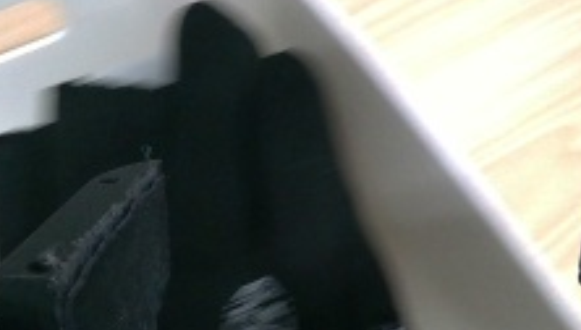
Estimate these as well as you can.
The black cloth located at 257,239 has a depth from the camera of 21.2 centimetres.
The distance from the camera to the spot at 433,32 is 28.5 centimetres.
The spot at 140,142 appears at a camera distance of 22.8 centimetres.
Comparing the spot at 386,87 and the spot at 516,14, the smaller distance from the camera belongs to the spot at 386,87.
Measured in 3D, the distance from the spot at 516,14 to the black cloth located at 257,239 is 18.9 centimetres.
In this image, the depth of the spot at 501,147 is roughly 25.8 centimetres.
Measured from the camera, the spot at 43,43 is 21.4 centimetres away.
